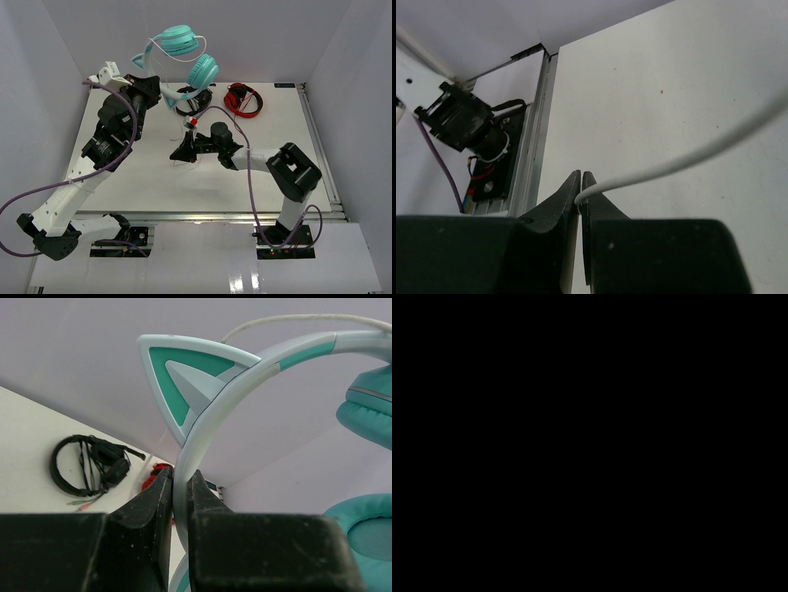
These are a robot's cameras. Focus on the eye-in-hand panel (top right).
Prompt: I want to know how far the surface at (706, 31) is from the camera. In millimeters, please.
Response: Close to 406 millimeters.

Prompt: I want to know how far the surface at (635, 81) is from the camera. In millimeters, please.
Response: Close to 407 millimeters.

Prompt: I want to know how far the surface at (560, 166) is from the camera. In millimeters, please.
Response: Close to 369 millimeters.

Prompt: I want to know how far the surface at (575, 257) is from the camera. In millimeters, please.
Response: Close to 52 millimeters.

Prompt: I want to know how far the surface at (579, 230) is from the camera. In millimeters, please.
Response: Close to 40 millimeters.

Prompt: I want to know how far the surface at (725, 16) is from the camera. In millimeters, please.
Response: Close to 407 millimeters.

